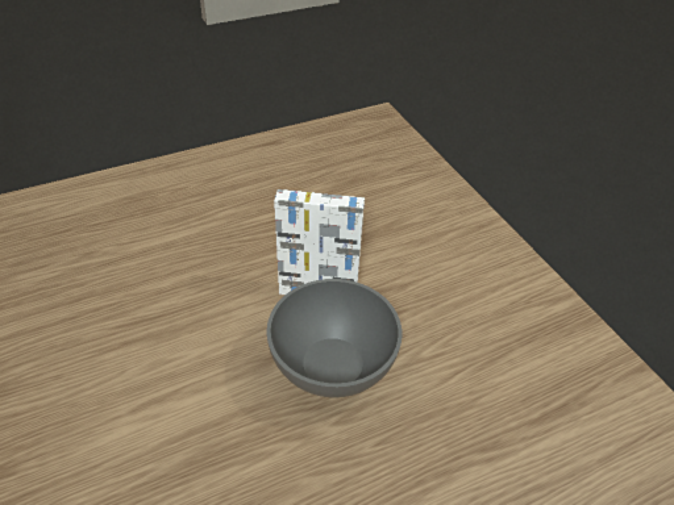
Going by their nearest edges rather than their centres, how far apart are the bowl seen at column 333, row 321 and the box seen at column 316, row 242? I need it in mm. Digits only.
21
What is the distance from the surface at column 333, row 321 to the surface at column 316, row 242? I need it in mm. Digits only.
73
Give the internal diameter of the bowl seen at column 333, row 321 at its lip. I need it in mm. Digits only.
104
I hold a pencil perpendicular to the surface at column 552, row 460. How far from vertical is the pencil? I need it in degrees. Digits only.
0
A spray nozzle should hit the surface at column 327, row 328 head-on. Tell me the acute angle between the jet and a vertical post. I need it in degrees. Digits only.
44
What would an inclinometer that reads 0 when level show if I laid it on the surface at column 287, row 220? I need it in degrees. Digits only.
90
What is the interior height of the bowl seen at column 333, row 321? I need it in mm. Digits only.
48
